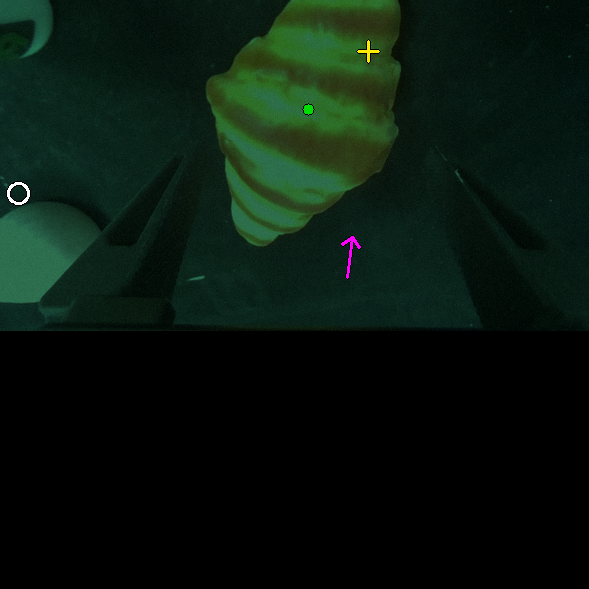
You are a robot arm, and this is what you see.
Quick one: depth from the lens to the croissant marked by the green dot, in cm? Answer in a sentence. Along the camera's viewing axis, the croissant marked by the green dot is 10.6 cm out.
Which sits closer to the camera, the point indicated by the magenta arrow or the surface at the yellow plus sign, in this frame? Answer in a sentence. Between the point indicated by the magenta arrow and the surface at the yellow plus sign, the lens is nearest to the surface at the yellow plus sign.
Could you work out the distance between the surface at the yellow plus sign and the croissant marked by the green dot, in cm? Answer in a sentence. From the surface at the yellow plus sign to the croissant marked by the green dot it is 3.0 cm.
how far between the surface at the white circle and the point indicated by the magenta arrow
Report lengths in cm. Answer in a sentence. The estimated distance from the point indicated by the magenta arrow to the surface at the white circle is 23.2 cm.
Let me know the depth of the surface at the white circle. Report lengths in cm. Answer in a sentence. In camera coordinates, the surface at the white circle has a depth of 20.7 cm.
